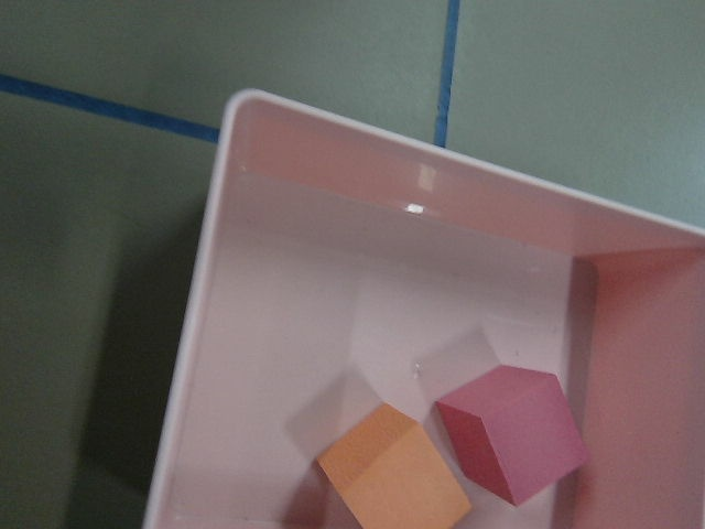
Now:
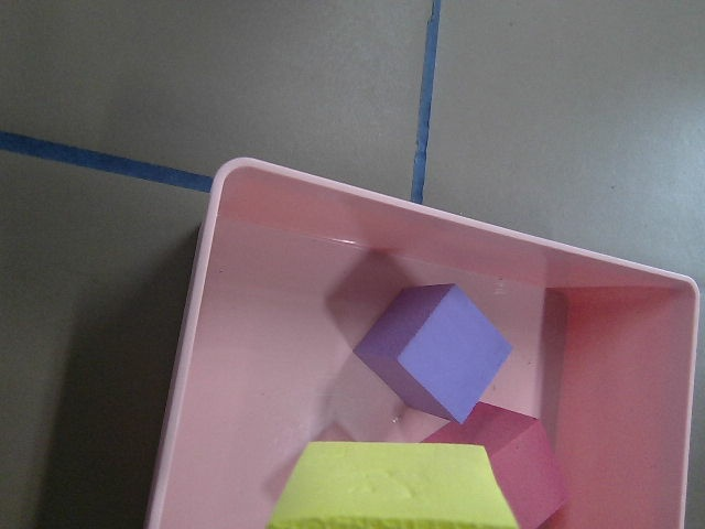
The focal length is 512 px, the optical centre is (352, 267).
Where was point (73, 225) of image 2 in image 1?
[117, 172]
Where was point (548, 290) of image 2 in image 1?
[575, 258]
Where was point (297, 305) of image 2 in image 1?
[319, 256]
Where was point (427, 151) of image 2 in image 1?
[449, 116]
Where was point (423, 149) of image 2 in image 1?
[444, 114]
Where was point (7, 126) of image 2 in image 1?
[64, 85]
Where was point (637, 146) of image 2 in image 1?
[675, 118]
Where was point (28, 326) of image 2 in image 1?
[75, 259]
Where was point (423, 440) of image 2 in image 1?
[443, 397]
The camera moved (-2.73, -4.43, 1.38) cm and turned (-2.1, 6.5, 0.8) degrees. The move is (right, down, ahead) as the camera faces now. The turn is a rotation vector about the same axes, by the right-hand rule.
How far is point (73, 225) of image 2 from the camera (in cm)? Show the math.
In image 1: (117, 172)
Lens distortion: small
Without the rotation = (117, 172) rotated by (2.1, -6.5, -0.8) degrees = (39, 150)
Parallax in y = 150 - 225 = -75 px
Pixels from centre = 150 - 267 = -117 px
Depth = (focal length × move down - pixels from centre × move ahead) / parallax = (512 × (-4.43) - (-117) × 1.38) / (-75) = (-2268.16 - (-161.46)) / (-75) = -2106.7 / (-75) = 28.1 cm
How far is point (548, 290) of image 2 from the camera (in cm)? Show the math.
In image 1: (575, 258)
Lens distortion: small
Without the rotation = (575, 258) rotated by (2.1, -6.5, -0.8) degrees = (509, 237)
Parallax in y = 237 - 290 = -53 px
Pixels from centre = 237 - 267 = -30 px
Depth = (focal length × move down - pixels from centre × move ahead) / parallax = (512 × (-4.43) - (-30) × 1.38) / (-53) = (-2268.16 - (-41.4)) / (-53) = -2226.76 / (-53) = 42.0 cm
